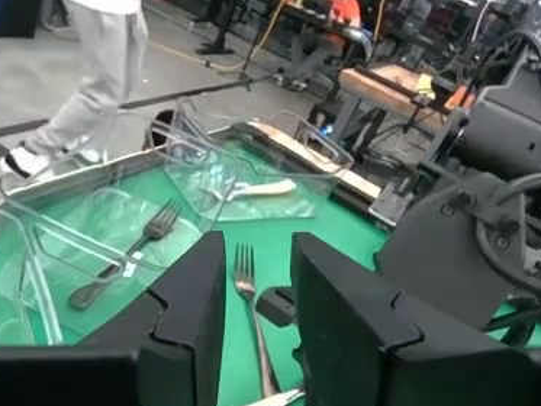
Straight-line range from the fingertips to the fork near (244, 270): 17.6 in.
